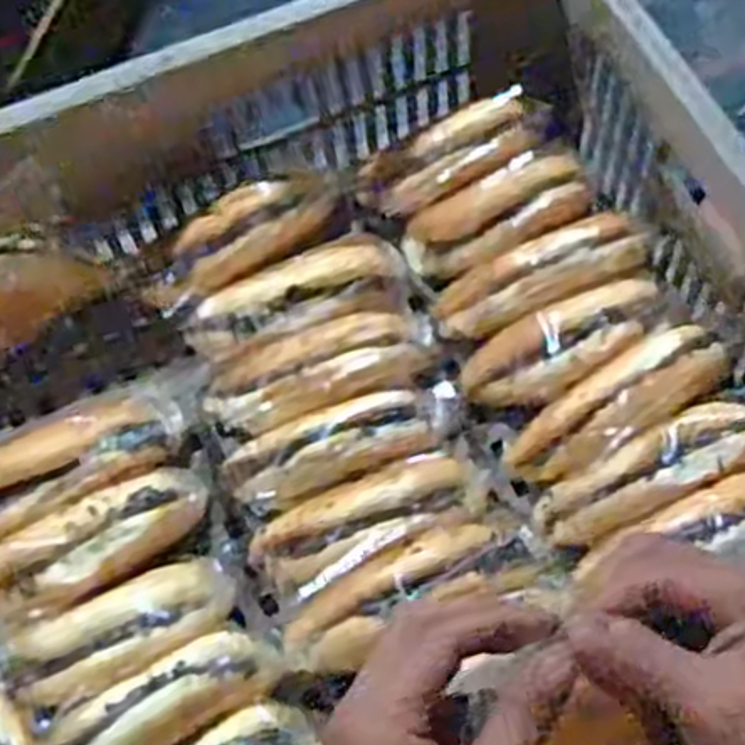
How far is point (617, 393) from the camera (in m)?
0.637
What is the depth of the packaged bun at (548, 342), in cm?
67.1
